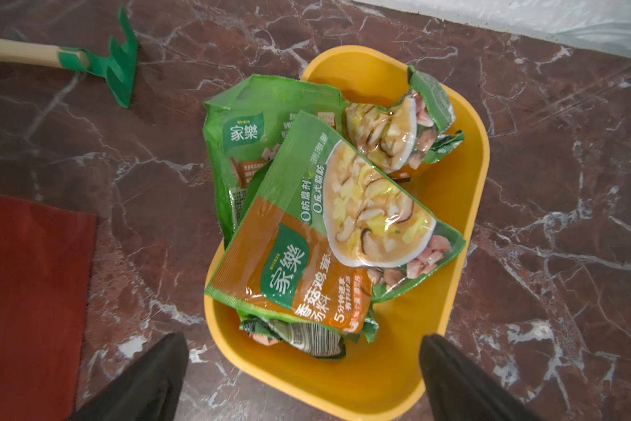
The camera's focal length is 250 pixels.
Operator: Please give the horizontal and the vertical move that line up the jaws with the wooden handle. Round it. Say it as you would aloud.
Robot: Left by ten inches, up by four inches.
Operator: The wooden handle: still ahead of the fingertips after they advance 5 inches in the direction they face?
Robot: Yes.
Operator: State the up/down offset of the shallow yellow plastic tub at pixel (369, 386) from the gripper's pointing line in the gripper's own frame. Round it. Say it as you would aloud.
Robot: Down by four inches.
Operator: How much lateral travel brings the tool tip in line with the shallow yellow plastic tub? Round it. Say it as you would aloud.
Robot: Right by two inches.
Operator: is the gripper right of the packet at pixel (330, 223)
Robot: No.
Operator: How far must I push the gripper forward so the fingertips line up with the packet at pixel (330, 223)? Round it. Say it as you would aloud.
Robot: Three inches.
